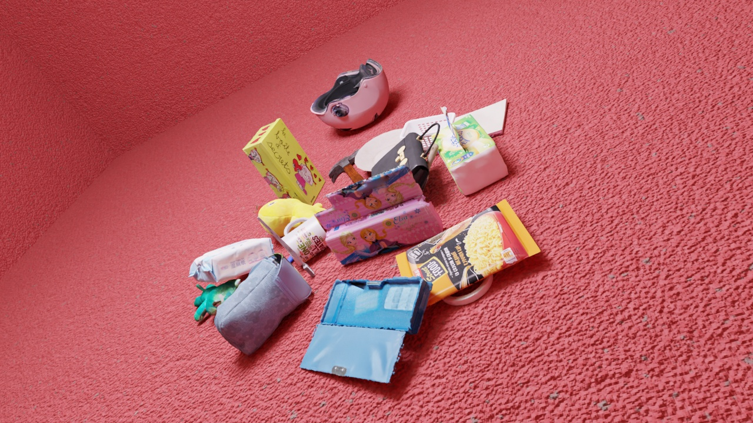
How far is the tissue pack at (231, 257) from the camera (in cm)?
123.5
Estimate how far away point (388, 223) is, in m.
1.021
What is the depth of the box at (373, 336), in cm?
88.5
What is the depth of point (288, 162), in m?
1.377
